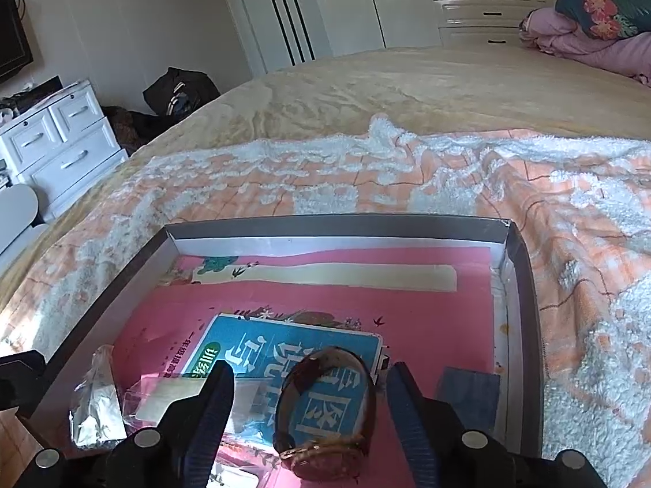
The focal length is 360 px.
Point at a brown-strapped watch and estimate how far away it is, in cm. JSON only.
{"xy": [321, 458], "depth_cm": 13.9}
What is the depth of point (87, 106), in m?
1.260
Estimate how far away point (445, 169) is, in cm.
30.0
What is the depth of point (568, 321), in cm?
16.8
